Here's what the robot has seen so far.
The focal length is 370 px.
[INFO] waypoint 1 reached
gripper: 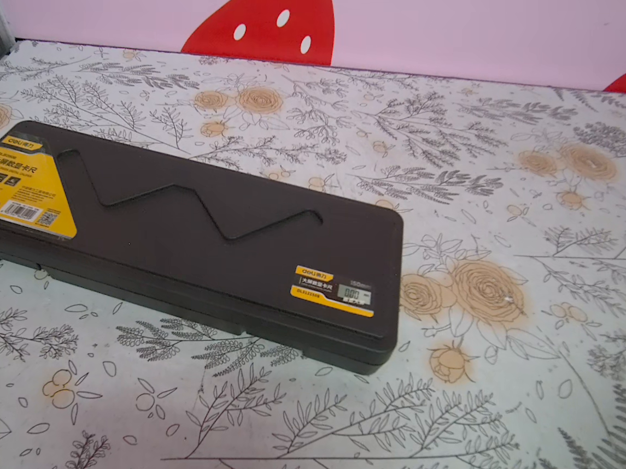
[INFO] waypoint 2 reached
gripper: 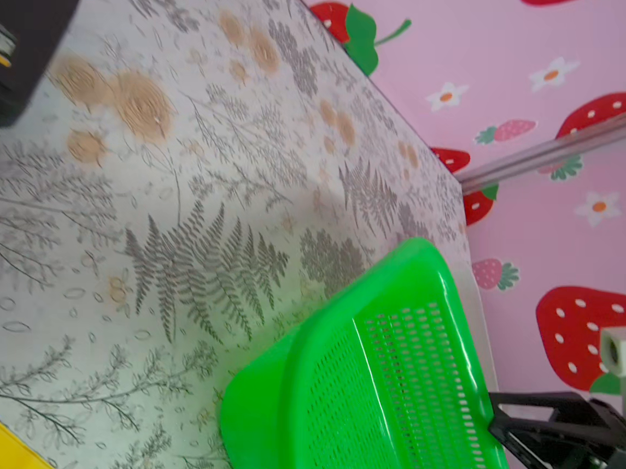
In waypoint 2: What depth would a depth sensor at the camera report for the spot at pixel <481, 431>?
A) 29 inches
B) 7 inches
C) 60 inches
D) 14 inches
D)
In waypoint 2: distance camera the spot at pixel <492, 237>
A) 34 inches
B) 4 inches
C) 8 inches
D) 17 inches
A)
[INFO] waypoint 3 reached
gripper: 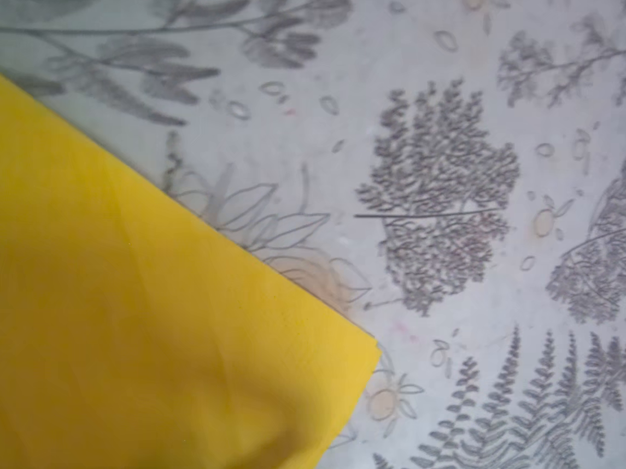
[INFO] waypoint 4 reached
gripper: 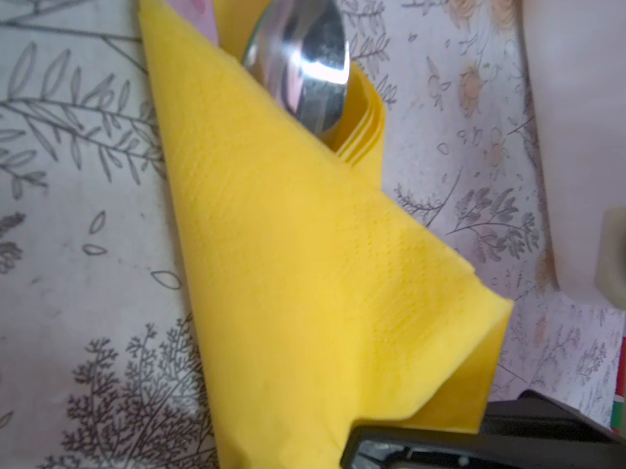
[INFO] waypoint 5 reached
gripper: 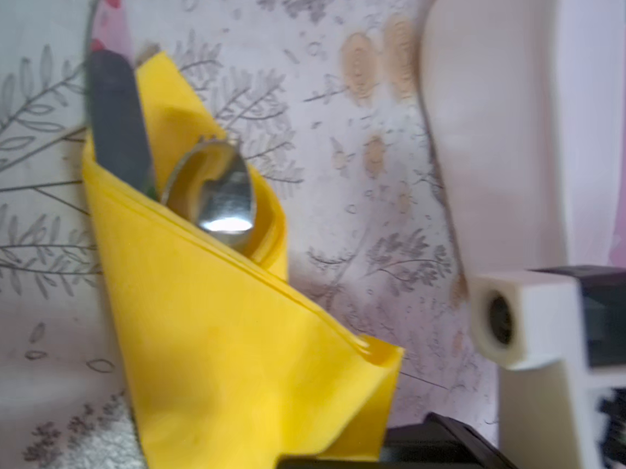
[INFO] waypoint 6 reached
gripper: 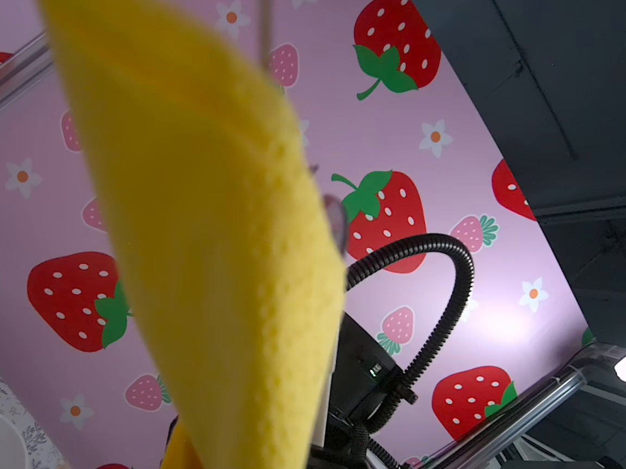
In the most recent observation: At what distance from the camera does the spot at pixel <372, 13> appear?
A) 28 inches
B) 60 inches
A)
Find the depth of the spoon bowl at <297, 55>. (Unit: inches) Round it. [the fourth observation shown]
3 inches
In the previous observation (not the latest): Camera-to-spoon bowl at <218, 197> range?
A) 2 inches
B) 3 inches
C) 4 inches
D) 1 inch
C)
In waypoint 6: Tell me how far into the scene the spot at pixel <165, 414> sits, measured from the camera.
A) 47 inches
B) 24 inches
B)
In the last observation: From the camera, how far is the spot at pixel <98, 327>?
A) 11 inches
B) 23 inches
B)
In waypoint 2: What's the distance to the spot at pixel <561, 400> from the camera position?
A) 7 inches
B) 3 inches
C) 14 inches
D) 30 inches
C)
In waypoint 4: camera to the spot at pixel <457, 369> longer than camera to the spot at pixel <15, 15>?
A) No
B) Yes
B)
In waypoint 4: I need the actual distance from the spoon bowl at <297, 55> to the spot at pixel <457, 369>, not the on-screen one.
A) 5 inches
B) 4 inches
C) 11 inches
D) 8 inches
B)
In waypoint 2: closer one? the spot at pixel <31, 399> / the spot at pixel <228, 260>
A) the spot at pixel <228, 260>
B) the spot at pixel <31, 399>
B)
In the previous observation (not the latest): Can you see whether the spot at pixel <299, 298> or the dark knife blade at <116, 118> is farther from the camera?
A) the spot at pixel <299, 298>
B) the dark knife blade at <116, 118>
A)
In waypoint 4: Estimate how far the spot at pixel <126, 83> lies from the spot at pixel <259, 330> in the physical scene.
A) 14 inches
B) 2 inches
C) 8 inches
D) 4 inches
B)
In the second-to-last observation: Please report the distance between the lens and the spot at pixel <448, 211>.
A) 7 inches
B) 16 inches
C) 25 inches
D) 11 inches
D)
